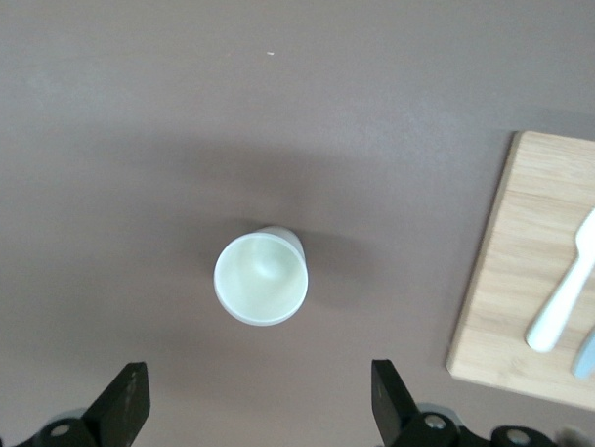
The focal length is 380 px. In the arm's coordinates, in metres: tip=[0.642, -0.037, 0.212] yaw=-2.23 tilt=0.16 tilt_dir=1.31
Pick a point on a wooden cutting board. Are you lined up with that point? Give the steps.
Wooden cutting board: pixel (527, 276)
Spot straight below the gripper: (304, 250)
Offset right in the picture ≈ 0.201 m
Offset up in the picture ≈ -0.016 m
Picture right, in the arm's axes = (cos(yaw), sin(yaw)) = (cos(-2.23), sin(-2.23)) = (-0.612, -0.790)
Picture up, in the arm's axes = (-sin(yaw), cos(yaw)) = (0.790, -0.612)
Move = offset right × picture right + offset up × picture up = 0.201 × (-0.612, -0.790) + (-0.016) × (0.790, -0.612) = (-0.136, -0.149) m
New position = tip + move = (0.642, -0.037) + (-0.136, -0.149) = (0.506, -0.186) m
Distance to move = √((-0.136)² + (-0.149)²) = 0.202 m
Lined up (within 0.02 m)? 0.202 ≥ 0.02, so no
